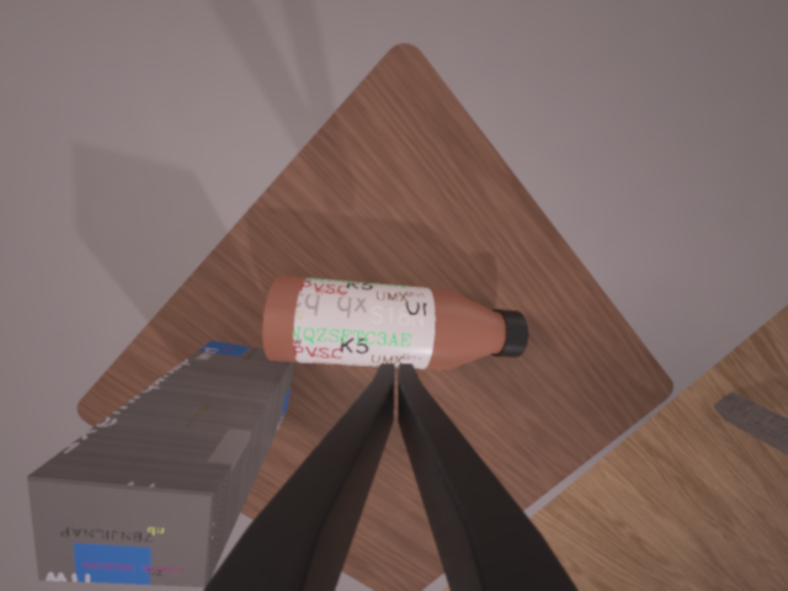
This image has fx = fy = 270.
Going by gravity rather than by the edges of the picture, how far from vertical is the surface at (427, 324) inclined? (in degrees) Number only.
65
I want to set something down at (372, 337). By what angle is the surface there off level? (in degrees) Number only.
3
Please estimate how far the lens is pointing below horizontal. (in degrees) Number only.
75
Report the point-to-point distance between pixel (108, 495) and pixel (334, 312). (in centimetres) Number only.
10
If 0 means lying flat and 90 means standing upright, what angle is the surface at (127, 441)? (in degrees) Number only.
90
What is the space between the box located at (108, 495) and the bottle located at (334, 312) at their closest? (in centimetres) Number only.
1
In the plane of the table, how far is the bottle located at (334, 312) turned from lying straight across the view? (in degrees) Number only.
6
